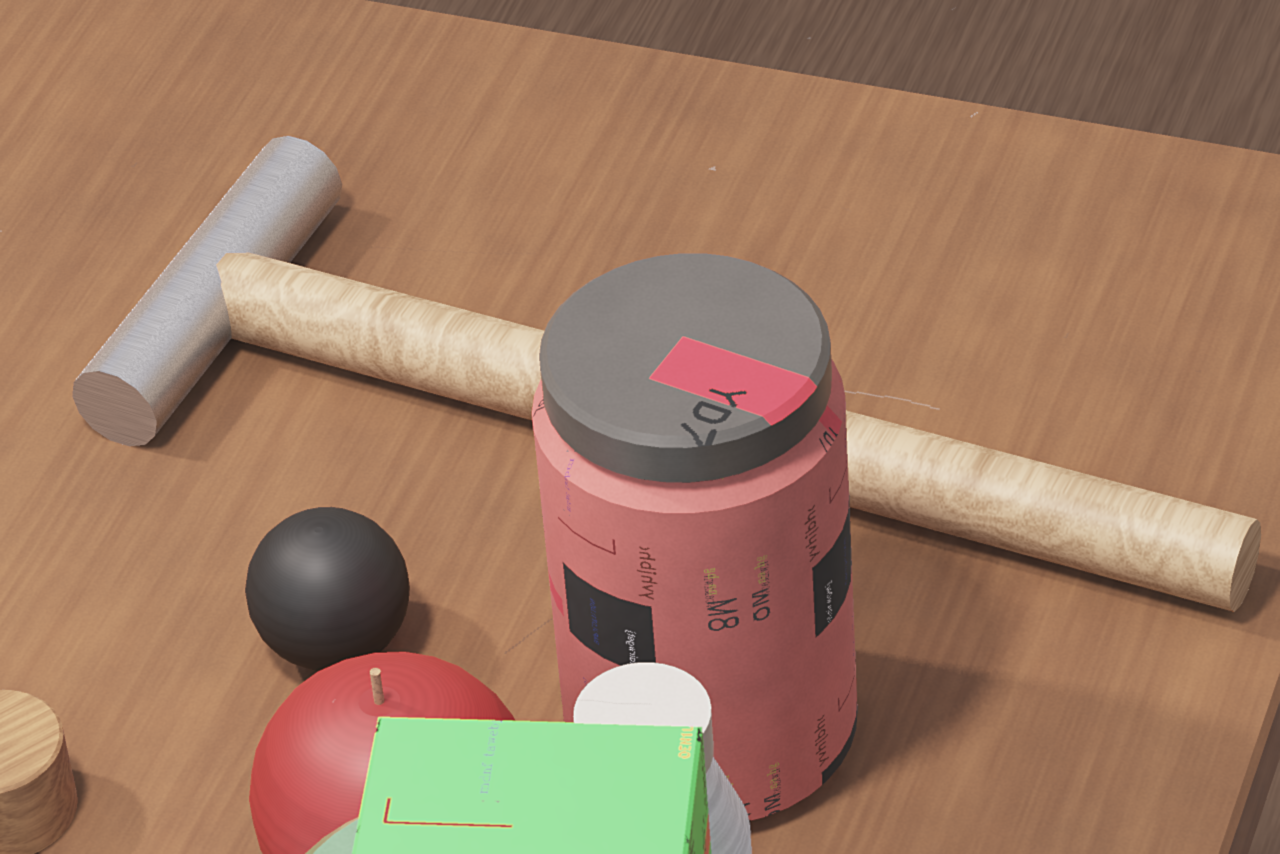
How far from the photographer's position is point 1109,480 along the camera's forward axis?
45.52 inches

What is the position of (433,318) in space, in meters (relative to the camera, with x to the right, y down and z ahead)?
(-0.057, -0.030, 1.217)

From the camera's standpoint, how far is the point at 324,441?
48.03 inches

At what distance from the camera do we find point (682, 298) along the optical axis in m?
1.05

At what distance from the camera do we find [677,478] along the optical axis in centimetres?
102.1

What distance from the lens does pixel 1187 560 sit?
3.729 feet

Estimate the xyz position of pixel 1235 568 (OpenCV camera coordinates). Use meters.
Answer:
(0.154, 0.037, 1.134)

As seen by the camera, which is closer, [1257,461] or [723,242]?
[1257,461]

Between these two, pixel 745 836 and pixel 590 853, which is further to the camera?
pixel 745 836

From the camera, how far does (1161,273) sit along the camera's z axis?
1251 mm

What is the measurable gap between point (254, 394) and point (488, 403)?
0.07m

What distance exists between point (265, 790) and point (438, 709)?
46mm

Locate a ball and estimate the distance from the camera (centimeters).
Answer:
[327, 587], 112.4 centimeters

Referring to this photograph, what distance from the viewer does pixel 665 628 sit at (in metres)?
1.05

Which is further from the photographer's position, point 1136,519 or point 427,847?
point 1136,519

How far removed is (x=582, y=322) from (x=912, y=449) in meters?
0.15

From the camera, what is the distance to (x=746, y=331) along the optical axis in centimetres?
104.0

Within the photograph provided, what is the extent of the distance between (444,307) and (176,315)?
0.246 ft
